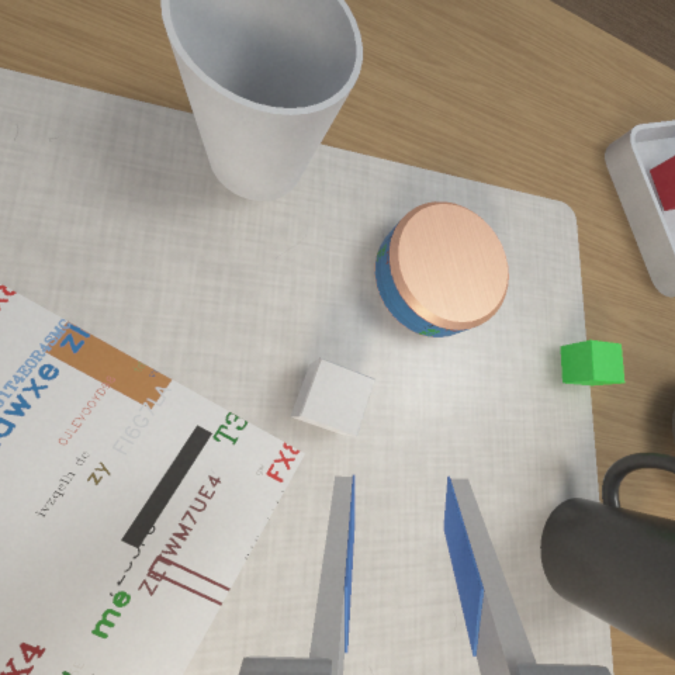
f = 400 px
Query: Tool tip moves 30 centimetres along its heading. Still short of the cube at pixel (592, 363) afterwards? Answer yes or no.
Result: no
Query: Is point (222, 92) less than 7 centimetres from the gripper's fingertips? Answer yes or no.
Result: no
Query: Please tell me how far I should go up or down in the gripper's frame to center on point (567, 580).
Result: 13.1 centimetres down
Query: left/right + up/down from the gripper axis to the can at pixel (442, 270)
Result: 3.4 centimetres to the right, 5.4 centimetres up
